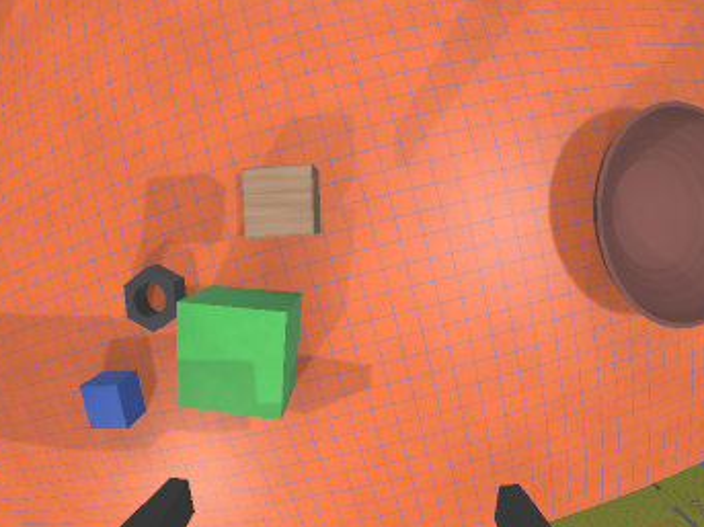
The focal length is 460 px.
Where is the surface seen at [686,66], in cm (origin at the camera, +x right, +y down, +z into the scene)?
(21.7, -13.8, 23.1)

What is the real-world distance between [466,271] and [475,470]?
0.13 meters

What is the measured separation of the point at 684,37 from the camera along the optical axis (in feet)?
0.75

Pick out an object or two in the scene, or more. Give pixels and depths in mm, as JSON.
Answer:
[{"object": "cube", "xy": [239, 349], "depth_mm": 204}, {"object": "nut", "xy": [140, 296], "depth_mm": 248}, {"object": "block", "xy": [113, 398], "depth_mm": 234}, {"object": "bowl", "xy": [678, 214], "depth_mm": 237}]

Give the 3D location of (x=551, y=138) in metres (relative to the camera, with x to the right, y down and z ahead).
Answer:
(0.112, -0.074, 0.241)

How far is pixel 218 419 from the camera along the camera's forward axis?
0.26m

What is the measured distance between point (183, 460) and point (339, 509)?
0.11m

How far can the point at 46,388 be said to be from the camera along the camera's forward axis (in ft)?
0.87

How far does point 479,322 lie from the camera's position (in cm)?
25.2

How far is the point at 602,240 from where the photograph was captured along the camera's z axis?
0.21 m

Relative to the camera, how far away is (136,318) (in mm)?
241

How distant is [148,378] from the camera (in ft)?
0.86

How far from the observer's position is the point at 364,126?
244mm
